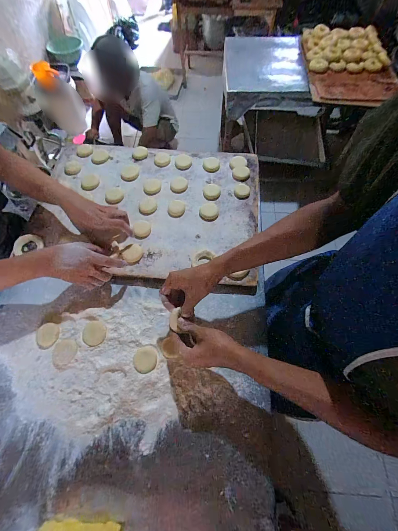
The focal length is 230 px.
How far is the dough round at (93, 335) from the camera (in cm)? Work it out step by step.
Opposite edges: (94, 320), (94, 347)
Real size: about 5.7 cm
Size in the image = 347 - 320 = 27 px
Depth = focal length * real size / size in the image = 230 * 5.7 / 27 = 48.6 cm
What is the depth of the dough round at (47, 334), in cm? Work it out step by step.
Opposite edges: (47, 323), (47, 348)
Real size: about 5.5 cm
Size in the image = 348 - 323 = 25 px
Depth = focal length * real size / size in the image = 230 * 5.5 / 25 = 50.6 cm
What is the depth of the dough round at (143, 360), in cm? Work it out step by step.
Opposite edges: (145, 346), (145, 374)
Real size: about 5.6 cm
Size in the image = 374 - 346 = 28 px
Depth = focal length * real size / size in the image = 230 * 5.6 / 28 = 46.0 cm
